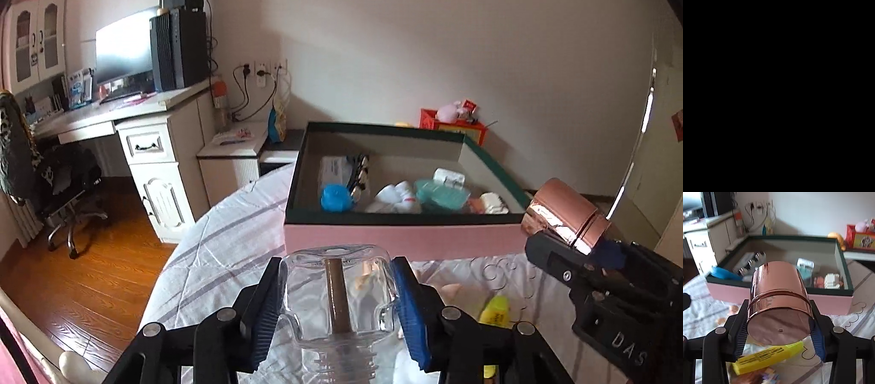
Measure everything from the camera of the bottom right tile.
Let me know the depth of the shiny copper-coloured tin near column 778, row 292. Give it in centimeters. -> 9.2 centimeters.
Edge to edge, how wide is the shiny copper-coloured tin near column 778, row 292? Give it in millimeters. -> 41 millimeters.
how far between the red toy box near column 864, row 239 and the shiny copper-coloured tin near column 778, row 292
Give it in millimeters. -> 1253 millimeters.
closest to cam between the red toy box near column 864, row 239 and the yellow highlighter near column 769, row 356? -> The yellow highlighter.
